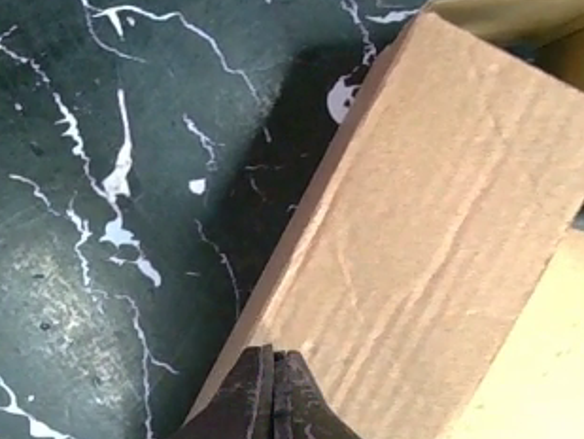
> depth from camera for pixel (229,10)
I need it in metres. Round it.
0.24
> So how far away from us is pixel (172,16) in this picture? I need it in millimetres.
237
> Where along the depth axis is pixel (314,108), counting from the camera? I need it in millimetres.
248
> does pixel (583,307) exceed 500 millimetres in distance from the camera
no
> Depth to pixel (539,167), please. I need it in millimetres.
154
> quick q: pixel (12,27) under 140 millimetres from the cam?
no
